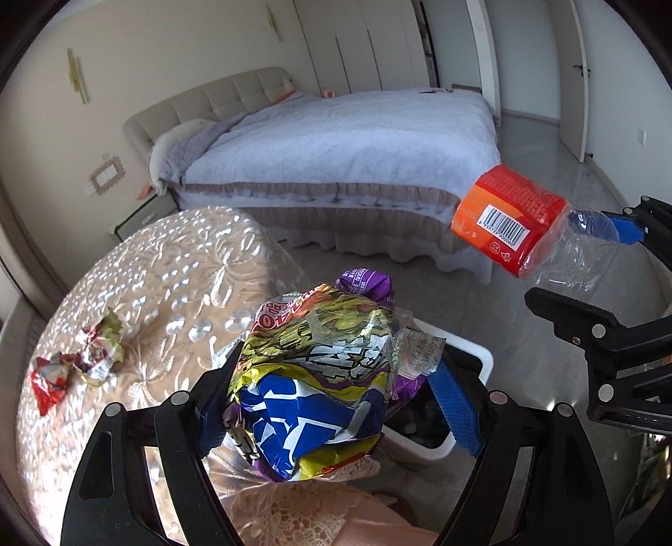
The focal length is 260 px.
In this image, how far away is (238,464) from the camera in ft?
0.375

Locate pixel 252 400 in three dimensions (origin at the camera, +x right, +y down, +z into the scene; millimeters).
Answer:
(-25, 35, 66)

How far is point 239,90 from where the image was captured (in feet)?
5.858

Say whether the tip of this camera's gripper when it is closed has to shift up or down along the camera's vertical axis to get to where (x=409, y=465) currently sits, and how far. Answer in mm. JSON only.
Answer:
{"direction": "down", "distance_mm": 408}

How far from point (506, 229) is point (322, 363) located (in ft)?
0.365

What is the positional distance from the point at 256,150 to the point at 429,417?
1101 mm

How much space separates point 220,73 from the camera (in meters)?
1.614

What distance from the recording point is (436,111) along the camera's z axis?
0.794m

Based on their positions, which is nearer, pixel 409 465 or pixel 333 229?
pixel 409 465

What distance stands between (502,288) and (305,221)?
790mm

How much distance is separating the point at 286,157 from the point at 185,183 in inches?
32.73

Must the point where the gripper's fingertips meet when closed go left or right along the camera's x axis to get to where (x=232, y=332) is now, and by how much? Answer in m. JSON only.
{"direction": "left", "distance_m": 0.083}

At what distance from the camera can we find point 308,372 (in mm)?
65

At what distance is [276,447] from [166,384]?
167mm

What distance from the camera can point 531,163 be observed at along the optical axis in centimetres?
136.5

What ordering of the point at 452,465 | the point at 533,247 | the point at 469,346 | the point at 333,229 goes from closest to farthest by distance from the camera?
the point at 533,247
the point at 469,346
the point at 452,465
the point at 333,229

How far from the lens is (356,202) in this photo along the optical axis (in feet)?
2.638

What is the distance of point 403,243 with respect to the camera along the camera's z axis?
2.845ft

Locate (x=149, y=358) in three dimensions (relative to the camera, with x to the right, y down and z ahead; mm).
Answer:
(-180, 74, 192)

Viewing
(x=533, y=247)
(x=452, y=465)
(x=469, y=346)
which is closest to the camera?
(x=533, y=247)

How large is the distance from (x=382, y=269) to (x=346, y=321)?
0.909 metres

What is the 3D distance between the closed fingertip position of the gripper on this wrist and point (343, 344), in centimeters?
6.5

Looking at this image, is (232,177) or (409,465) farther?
(232,177)

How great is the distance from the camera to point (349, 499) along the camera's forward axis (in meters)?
0.191

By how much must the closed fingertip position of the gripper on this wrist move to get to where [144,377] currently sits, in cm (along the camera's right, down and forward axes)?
(-17.7, 5.4, 4.6)

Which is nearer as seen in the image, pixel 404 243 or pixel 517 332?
pixel 517 332

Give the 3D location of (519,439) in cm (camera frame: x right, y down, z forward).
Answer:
(4.9, 4.2, 4.6)
